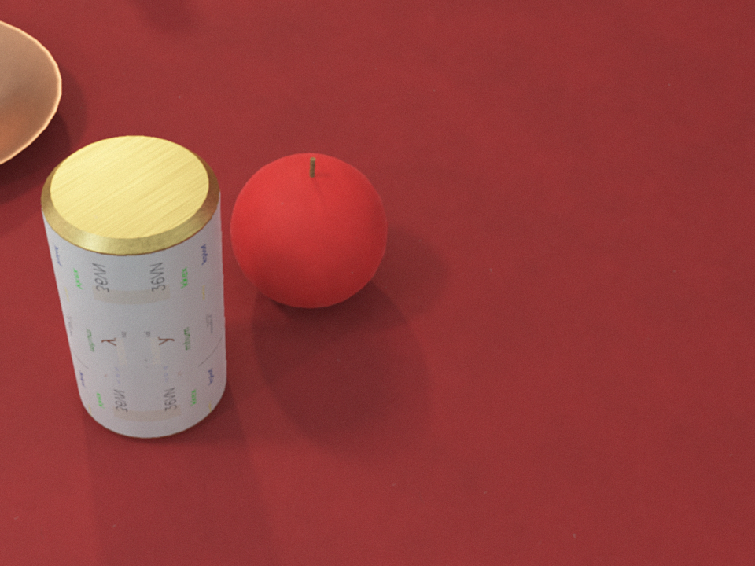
farther item, the point at (605, 542) vs the can at (140, 282): The point at (605, 542).
farther item, the point at (201, 408) vs the point at (142, 189): The point at (201, 408).
viewer distance to the point at (145, 306): 39.2 centimetres.
range to the point at (15, 126): 58.0 centimetres.
